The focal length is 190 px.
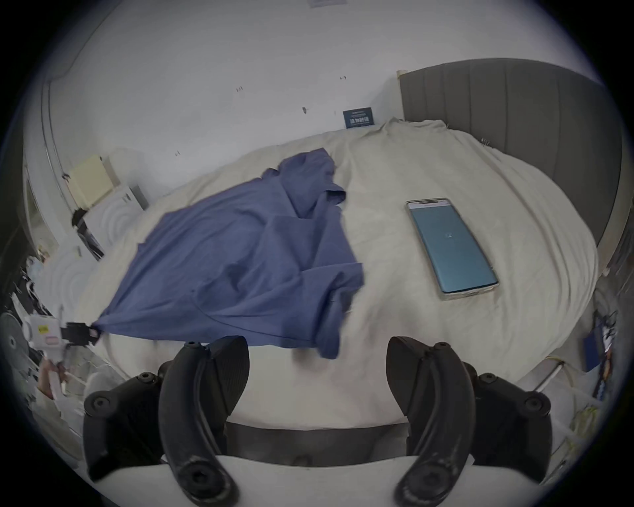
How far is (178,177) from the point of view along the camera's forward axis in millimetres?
1148

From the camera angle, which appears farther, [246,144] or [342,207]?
[246,144]

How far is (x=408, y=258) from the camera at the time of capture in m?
0.196

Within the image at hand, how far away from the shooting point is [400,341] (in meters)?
0.098

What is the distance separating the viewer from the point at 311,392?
13.5 cm

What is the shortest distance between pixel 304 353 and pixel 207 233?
12.59 inches

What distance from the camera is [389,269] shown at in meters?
0.193

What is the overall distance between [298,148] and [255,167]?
204 millimetres

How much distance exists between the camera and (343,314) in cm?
17.3

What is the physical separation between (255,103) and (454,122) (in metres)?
1.063

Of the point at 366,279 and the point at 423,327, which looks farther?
the point at 366,279

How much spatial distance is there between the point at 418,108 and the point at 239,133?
1.045 m

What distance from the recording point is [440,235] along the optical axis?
0.649 feet

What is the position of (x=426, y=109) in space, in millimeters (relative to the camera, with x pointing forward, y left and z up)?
(556, -471, 622)

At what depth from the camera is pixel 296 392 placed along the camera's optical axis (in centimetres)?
13.7

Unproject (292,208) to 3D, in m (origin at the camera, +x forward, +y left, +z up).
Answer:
(0.322, 0.043, 0.079)

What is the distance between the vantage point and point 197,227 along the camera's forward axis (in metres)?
0.387

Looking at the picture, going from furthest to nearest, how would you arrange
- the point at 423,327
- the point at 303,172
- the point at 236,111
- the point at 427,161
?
the point at 236,111, the point at 303,172, the point at 427,161, the point at 423,327

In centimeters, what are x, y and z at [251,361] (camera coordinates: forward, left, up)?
(16.6, 6.8, -11.1)

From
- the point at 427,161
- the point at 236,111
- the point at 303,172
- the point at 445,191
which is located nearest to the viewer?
the point at 445,191

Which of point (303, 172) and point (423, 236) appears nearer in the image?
point (423, 236)

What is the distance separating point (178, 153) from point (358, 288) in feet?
5.165

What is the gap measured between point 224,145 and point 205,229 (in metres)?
1.014
